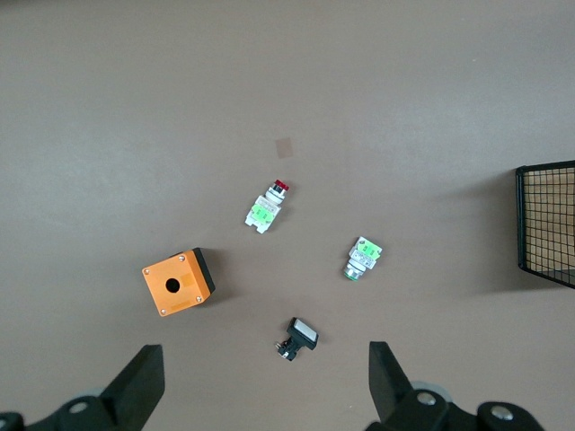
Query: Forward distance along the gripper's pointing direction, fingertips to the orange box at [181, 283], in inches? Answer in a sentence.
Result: Along the gripper's pointing direction, the orange box at [181, 283] lies ahead of the fingertips by 13.1in.
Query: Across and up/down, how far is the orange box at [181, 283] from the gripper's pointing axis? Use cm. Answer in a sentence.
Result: To line the gripper up with the orange box at [181, 283] in its own frame, it should move 14.8cm left and 6.0cm down.
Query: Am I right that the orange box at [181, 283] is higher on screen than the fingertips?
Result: Yes.
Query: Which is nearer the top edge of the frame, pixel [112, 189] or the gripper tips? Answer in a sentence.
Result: Pixel [112, 189] is closer to the top edge than the gripper tips.
